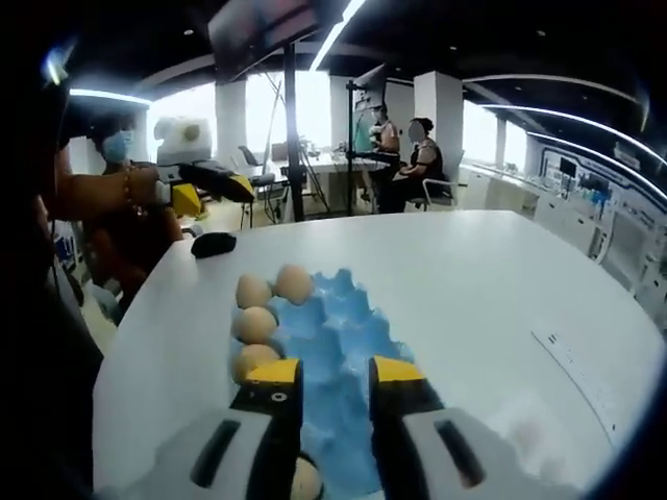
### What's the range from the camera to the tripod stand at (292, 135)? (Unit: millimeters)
I'd estimate 588 millimeters.

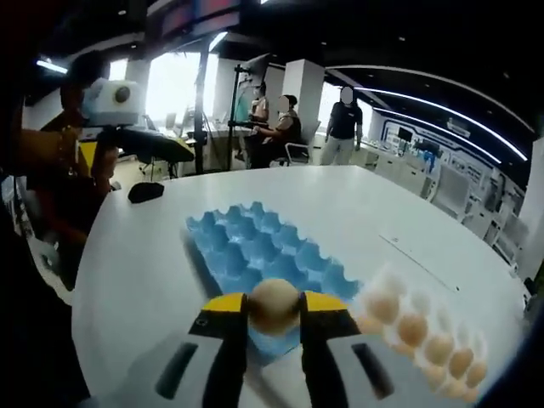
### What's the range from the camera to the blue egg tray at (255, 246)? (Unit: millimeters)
I'd estimate 235 millimeters.

